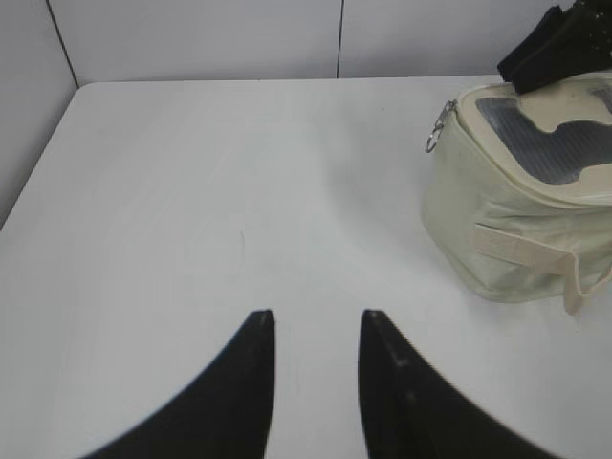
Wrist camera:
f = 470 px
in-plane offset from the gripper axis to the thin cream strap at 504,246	right by 12.9cm, then down by 5.9cm
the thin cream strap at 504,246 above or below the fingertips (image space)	above
